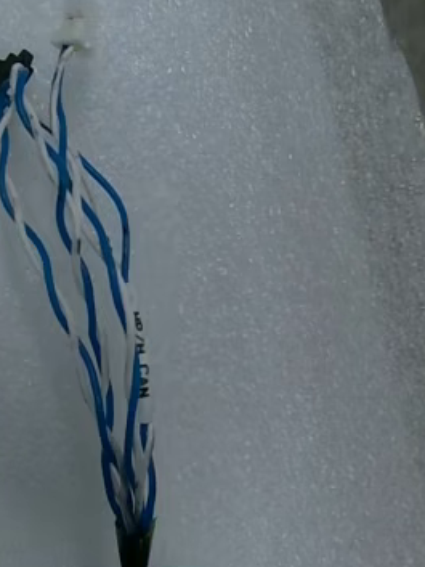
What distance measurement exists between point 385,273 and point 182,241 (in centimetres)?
4.0

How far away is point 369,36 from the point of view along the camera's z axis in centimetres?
11.8

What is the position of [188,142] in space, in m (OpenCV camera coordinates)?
(-0.004, -0.025, 0.114)

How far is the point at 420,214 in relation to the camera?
0.411 ft

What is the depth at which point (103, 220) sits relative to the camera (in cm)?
11.2

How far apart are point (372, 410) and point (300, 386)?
0.052 ft

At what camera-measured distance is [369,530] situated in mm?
133

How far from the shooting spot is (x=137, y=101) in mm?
111

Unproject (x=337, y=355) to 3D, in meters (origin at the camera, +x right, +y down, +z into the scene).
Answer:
(0.024, 0.014, 0.126)

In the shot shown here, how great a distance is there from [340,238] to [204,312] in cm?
2.9

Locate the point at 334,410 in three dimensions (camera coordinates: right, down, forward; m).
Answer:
(0.023, 0.025, 0.127)

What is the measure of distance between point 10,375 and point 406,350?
76mm

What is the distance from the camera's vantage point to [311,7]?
0.12m

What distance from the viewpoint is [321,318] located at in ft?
0.41

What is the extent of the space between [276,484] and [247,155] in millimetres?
64

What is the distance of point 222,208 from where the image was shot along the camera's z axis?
0.12 metres

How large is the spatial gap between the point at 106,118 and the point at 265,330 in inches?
1.92

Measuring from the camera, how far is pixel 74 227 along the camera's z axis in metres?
0.11
